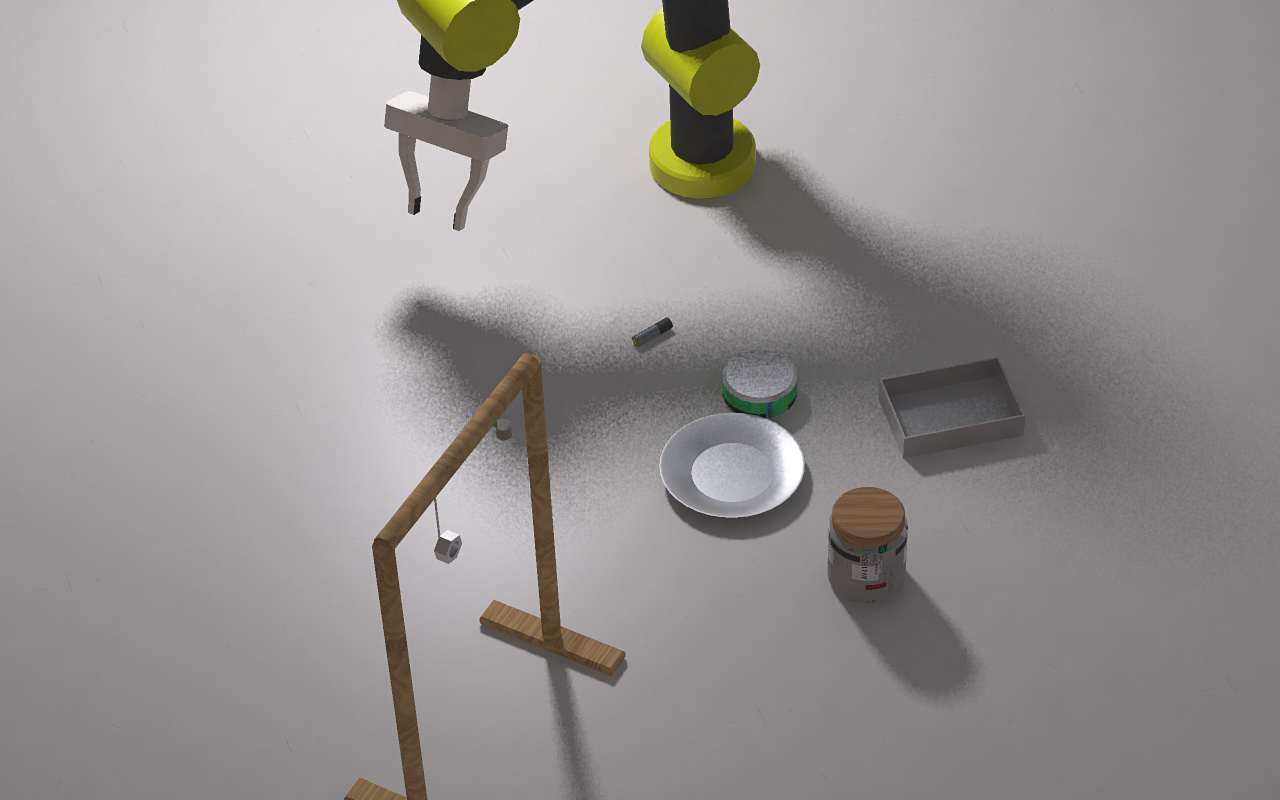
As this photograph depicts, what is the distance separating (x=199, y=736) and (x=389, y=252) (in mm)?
752

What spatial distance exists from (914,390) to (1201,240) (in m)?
0.435

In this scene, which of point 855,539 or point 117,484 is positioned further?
point 117,484

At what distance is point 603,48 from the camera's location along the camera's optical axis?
391.0 centimetres

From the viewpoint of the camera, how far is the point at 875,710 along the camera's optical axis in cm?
312.4

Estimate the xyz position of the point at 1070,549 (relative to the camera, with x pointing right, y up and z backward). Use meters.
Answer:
(0.465, -0.161, -3.273)

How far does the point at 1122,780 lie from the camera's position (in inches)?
120.12

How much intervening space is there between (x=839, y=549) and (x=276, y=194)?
3.102 feet

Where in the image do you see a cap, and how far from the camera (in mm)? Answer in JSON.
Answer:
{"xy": [503, 429], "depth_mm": 2881}

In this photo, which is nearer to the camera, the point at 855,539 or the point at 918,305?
the point at 855,539

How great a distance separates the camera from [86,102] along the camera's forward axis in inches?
152.14

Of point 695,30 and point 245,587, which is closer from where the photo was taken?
point 245,587

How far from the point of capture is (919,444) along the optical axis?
3.367 meters

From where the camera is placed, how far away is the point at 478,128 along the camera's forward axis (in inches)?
136.18

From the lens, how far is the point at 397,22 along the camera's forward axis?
12.997ft

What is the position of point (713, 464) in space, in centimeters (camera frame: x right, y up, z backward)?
(8.2, -7.2, -337.4)

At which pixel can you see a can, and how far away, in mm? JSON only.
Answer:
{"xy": [759, 383], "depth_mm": 3418}

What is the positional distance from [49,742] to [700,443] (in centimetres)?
78.7

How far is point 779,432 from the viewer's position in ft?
11.122
